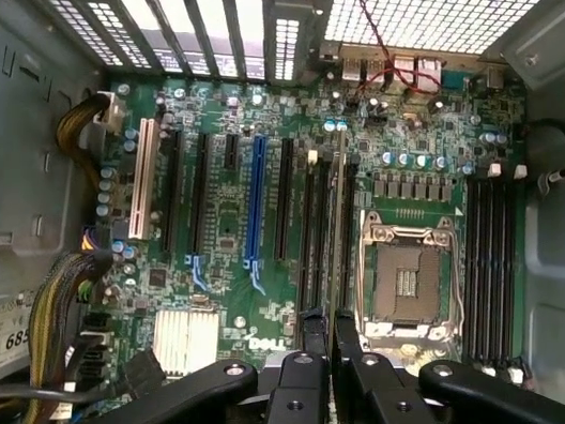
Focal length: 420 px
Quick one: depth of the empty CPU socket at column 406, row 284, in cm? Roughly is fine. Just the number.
31
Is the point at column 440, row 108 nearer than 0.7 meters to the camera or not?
yes
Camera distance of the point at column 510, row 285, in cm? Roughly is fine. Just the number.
31
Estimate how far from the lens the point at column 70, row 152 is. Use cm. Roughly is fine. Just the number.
26
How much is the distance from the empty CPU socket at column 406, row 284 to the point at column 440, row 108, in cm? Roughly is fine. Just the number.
13
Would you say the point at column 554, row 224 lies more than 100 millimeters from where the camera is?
yes
